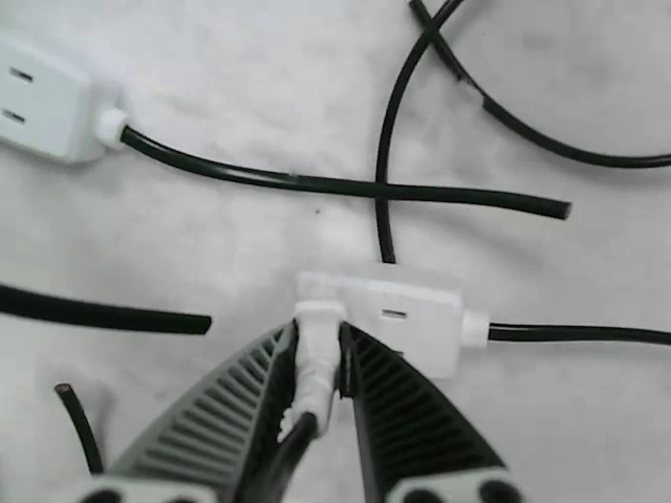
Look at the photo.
1. distance the white two-prong plug seen at <312, 365> and the surface at <629, 252>
In cm, please. Just the number.
11
2. Estimate how far from the lens the white two-prong plug seen at <312, 365> is. In cm, please. Just the number.
12
3. How far into the scene is the surface at <418, 464>, counting from the camera in cm? Just the number.
8
4. How far does the surface at <168, 383> lie from the point of view of this shot in cm? Just the number.
18
5. camera to the surface at <580, 308> distance pls
In cm, please. Just the number.
16
6. At what distance from the camera does the surface at <208, 128> appear in cm? Just the number.
16
7. depth from camera for the surface at <153, 450>
In cm, please. Just the number.
9
8. If you stretched a string from the surface at <418, 464> straight to the surface at <168, 383>, how long would it be in cm? Just the number.
13
